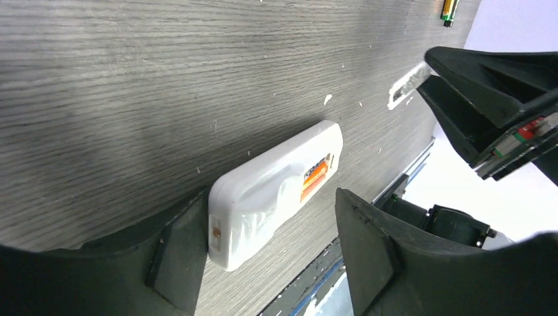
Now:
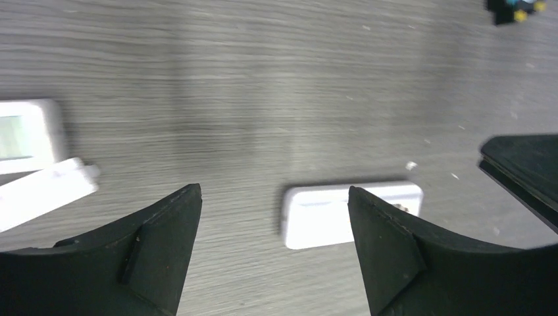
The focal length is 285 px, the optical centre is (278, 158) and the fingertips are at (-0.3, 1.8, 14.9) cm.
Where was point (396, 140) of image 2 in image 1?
[313, 67]
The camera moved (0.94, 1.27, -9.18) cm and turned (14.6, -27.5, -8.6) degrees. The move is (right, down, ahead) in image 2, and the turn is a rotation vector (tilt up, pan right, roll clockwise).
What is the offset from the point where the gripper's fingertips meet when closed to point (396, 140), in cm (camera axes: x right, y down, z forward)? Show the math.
Match in image 1: (313, 67)
Lens distortion: small
With the camera's turn undone = (313, 67) rotated by (-14.6, 27.5, 8.6) degrees = (479, 152)
Disparity in x = 479 − 396 = 83 px
Pixels from centre = 479 − 278 = 201 px
Depth = (focal length × move right − pixels from centre × move ahead) / disparity = (285 × 0.94 − 201 × (-9.18)) / 83 = (267.9 − (-1845.18)) / 83 = 2113.08 / 83 = 25.5 cm
Right of the camera = (x − centre x) × depth / focal length = (396 − 278) × 25.5 / 285 = 10.6 cm
Down from the camera = (y − centre y) × depth / focal length = (140 − 158) × 25.5 / 285 = -1.6 cm
Offset = (right, down, depth) − fingertips = (10.6, -1.6, 25.5) − (-0.3, 1.8, 14.9) = (10.9, -3.4, 10.6) cm
Between the fingers? no
